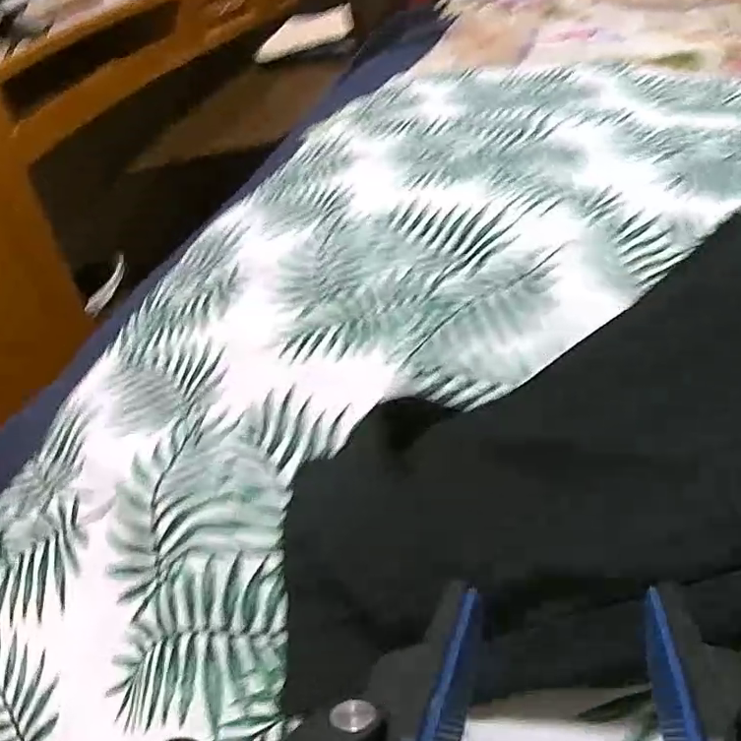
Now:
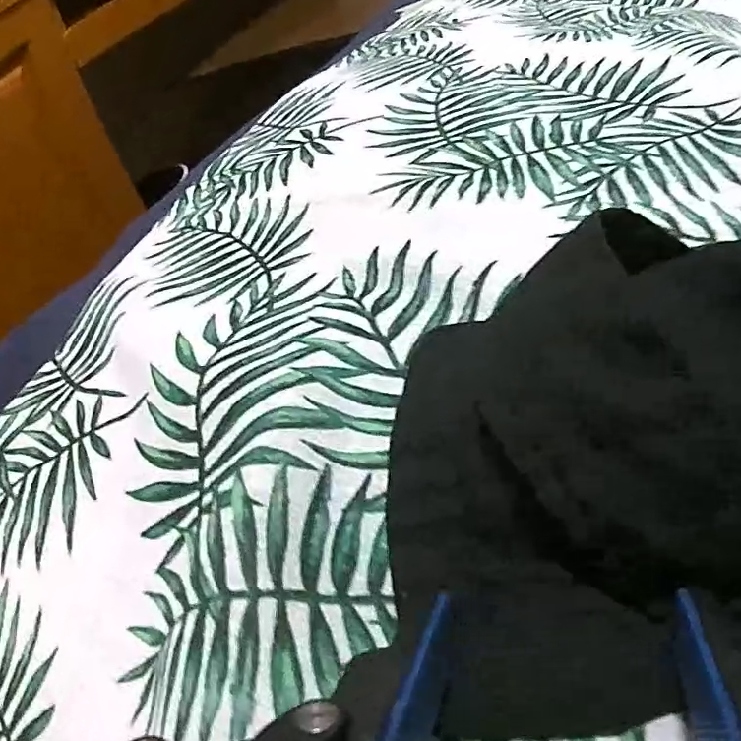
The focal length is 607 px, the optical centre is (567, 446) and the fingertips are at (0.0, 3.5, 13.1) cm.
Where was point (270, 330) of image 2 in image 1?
[199, 456]
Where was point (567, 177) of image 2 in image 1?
[406, 331]
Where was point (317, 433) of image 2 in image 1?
[233, 532]
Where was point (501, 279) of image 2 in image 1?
[350, 422]
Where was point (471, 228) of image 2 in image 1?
[333, 380]
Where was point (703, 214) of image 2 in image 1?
[491, 366]
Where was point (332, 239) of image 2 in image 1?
[238, 383]
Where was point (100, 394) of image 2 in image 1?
[76, 496]
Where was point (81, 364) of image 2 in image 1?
[57, 470]
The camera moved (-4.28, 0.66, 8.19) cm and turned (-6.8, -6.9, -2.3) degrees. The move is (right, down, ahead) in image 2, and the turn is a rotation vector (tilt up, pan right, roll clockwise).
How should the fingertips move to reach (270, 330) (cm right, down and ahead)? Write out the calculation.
Match in image 1: (199, 456)
Lens distortion: too large to triangulate
Depth ≈ 17.6 cm
Right of the camera ≈ -9.6 cm
Down from the camera ≈ -3.7 cm
Offset = (right, down, depth) − fingertips = (-9.6, -3.7, 17.6) − (0.0, 3.5, 13.1) = (-9.6, -7.2, 4.5) cm
Between the fingers? no
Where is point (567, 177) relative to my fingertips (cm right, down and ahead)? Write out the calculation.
Match in image 1: (406, 331)
Lens distortion: too large to triangulate
Depth ≈ 21.1 cm
Right of the camera ≈ 0.0 cm
Down from the camera ≈ -10.0 cm
Offset = (right, down, depth) − fingertips = (0.0, -10.0, 21.1) − (0.0, 3.5, 13.1) = (0.0, -13.5, 8.0) cm
Between the fingers? no
